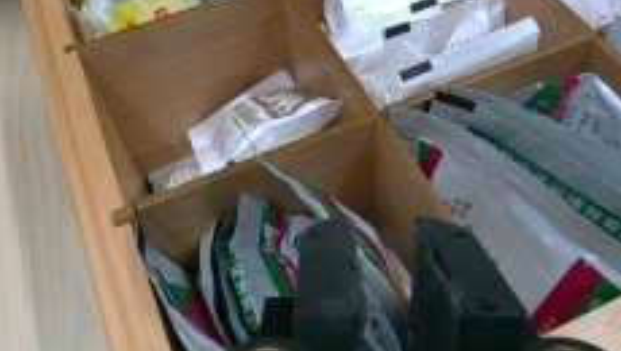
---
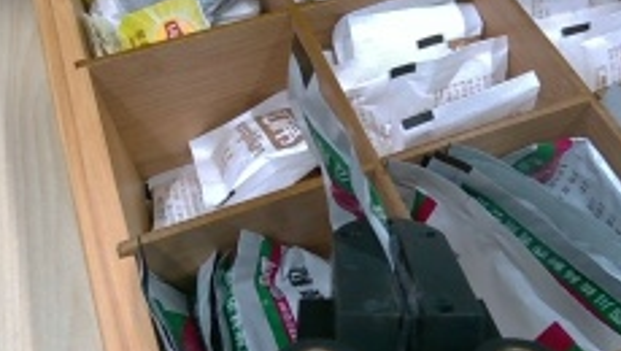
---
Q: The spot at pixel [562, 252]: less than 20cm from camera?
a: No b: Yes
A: b: Yes
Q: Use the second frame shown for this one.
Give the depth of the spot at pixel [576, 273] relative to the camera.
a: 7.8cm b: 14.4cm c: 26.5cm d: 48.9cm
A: b: 14.4cm
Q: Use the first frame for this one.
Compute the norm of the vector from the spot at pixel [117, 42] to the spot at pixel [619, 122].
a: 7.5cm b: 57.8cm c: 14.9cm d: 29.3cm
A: c: 14.9cm
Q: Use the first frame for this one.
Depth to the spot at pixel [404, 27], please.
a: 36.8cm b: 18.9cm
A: b: 18.9cm
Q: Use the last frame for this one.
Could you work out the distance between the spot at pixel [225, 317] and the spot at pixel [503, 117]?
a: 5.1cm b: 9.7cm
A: b: 9.7cm
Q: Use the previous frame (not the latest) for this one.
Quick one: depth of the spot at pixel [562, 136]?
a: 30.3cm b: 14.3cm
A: b: 14.3cm
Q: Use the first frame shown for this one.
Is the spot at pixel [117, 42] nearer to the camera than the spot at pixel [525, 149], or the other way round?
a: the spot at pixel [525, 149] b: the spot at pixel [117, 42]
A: a: the spot at pixel [525, 149]
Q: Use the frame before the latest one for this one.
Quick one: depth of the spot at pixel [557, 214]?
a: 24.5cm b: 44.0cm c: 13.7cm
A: c: 13.7cm
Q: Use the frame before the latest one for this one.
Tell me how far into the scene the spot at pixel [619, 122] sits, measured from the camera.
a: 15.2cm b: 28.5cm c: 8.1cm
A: a: 15.2cm
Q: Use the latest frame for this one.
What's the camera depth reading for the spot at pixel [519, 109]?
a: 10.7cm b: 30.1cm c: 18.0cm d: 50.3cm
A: c: 18.0cm
